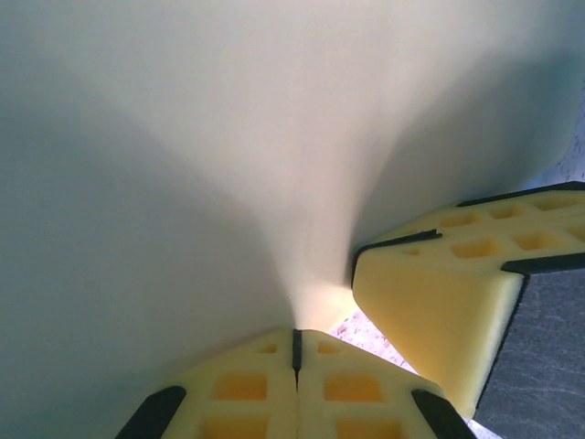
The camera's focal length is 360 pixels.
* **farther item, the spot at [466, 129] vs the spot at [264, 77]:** spot at [466, 129]
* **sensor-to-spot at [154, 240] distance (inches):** 3
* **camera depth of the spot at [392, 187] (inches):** 4
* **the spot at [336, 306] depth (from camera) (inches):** 4
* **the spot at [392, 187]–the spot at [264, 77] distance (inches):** 2
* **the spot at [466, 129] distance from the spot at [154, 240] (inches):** 4
